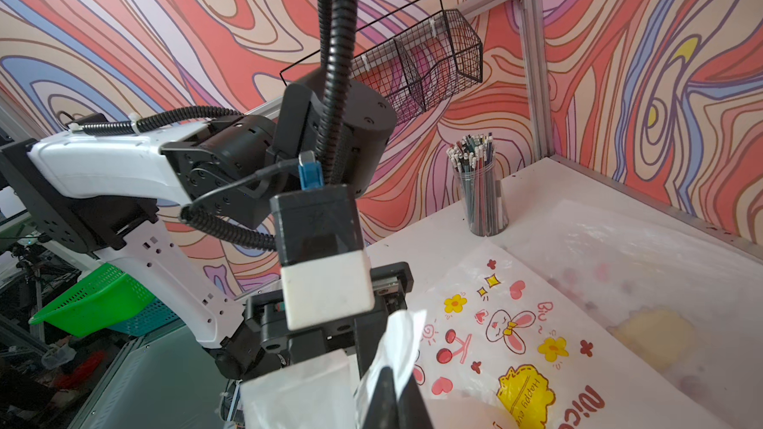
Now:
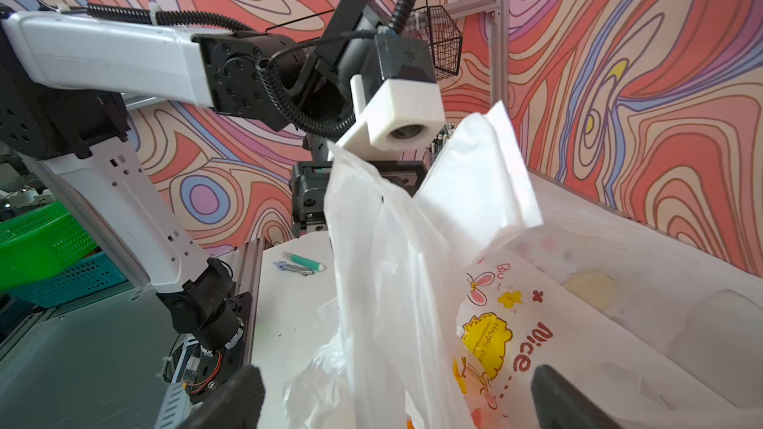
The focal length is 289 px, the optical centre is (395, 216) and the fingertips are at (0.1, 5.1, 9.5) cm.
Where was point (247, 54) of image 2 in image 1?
[207, 161]
